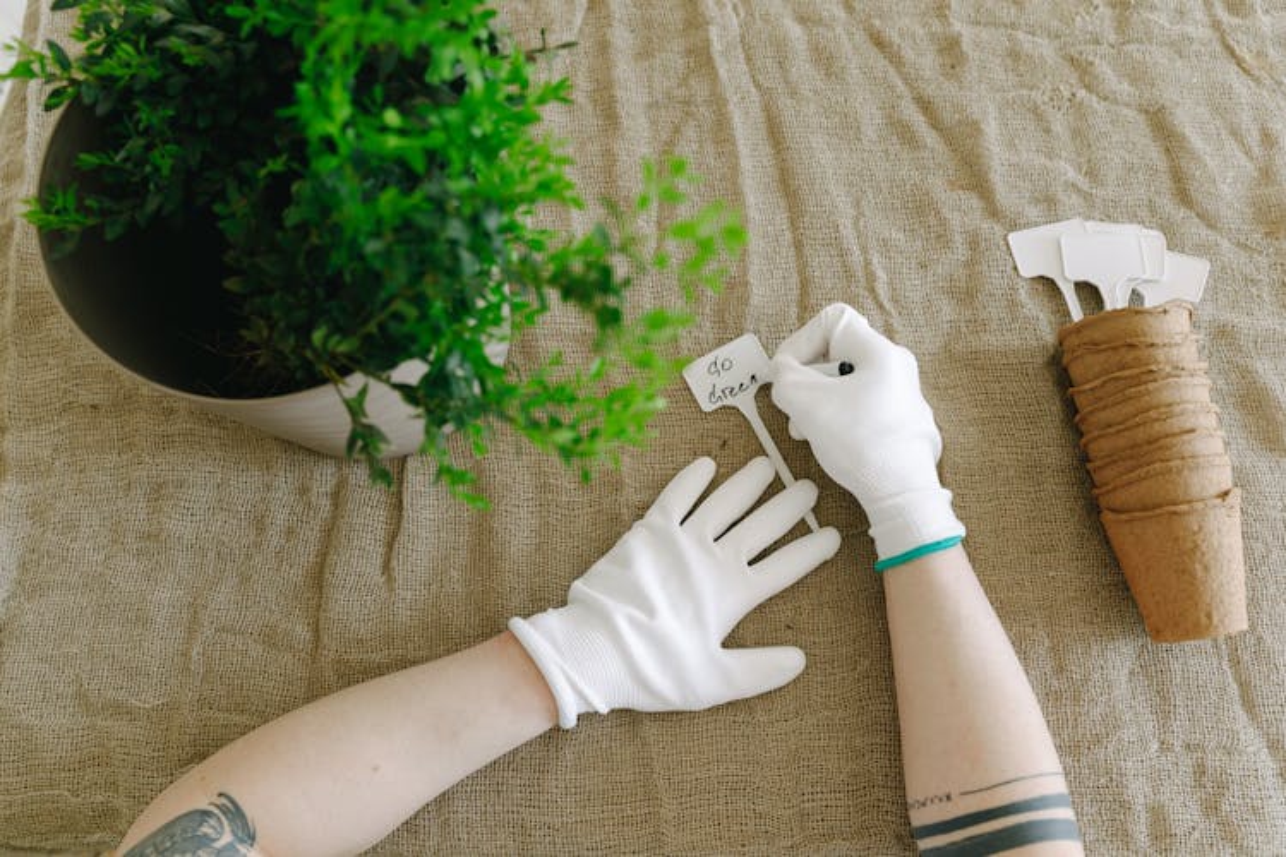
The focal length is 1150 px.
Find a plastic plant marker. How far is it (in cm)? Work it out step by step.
Pixel: (739, 391)
Edge pixels: (715, 348), (815, 530)
Span in the image = √((815 - 715)² + (530 - 348)²) = 208 px
Actual span ≈ 13.7 cm
Depth = focal length · actual span / span in the image = 1150 · 13.7 / 208 = 75.7 cm
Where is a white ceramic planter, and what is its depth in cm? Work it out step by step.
Pixel: (174, 311)
Edge pixels: (40, 184), (403, 455)
Span in the image = √((403 - 40)² + (455 - 184)²) = 453 px
Actual span ≈ 25.1 cm
Depth = focal length · actual span / span in the image = 1150 · 25.1 / 453 = 63.7 cm
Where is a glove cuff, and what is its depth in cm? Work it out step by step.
Pixel: (566, 660)
Edge pixels: (542, 614), (600, 713)
Span in the image = √((600 - 542)² + (713 - 614)²) = 115 px
Actual span ≈ 6.8 cm
Depth = focal length · actual span / span in the image = 1150 · 6.8 / 115 = 68.0 cm
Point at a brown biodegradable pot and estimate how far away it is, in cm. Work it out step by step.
Pixel: (1183, 566)
Edge pixels: (1154, 509), (1218, 636)
Span in the image = √((1218 - 1154)² + (636 - 509)²) = 142 px
Actual span ≈ 8.4 cm
Depth = focal length · actual span / span in the image = 1150 · 8.4 / 142 = 68.0 cm
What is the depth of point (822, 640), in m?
0.72
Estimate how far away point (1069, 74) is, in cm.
83.5
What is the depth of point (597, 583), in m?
0.71
